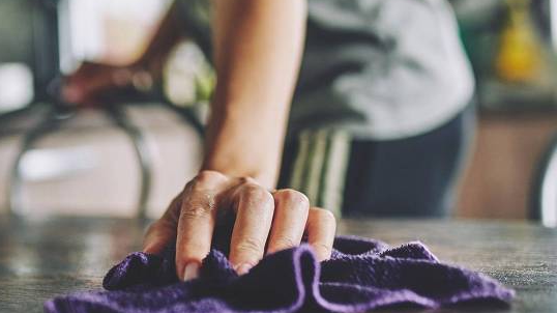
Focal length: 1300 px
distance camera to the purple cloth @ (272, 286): 0.722 metres
